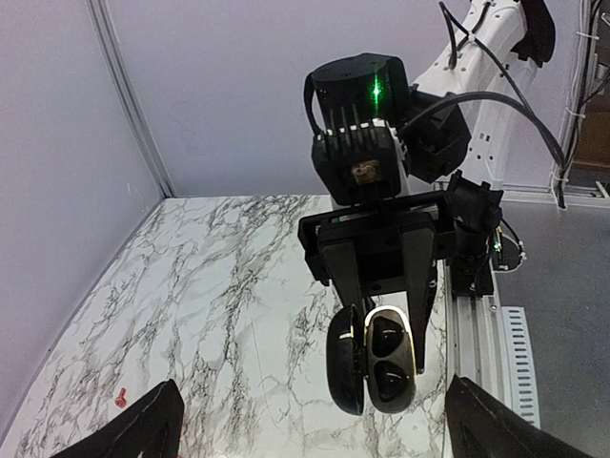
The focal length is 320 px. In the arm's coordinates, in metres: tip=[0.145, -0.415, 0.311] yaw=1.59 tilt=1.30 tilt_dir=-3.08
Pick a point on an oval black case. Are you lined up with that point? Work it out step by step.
Oval black case: pixel (376, 358)
Going straight down, the gripper lands: below the image
Offset right in the image ≈ 0.024 m
Offset up in the image ≈ 0.035 m
Image right, in the arm's axes = (cos(yaw), sin(yaw)) = (cos(1.59), sin(1.59)) = (-0.019, 1.000)
Image up, in the arm's axes = (-sin(yaw), cos(yaw)) = (-1.000, -0.019)
Move = offset right × image right + offset up × image up = 0.024 × (-0.019, 1.000) + 0.035 × (-1.000, -0.019) = (-0.035, 0.023) m
Goal = tip + move = (0.145, -0.415) + (-0.035, 0.023) = (0.110, -0.392) m
Distance to move = √((-0.035)² + 0.023²) = 0.042 m
Lined up (within 0.02 m)? 0.042 ≥ 0.02, so no
